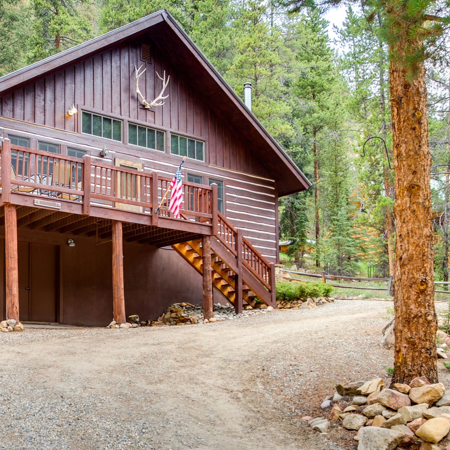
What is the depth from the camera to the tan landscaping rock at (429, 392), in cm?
482.0
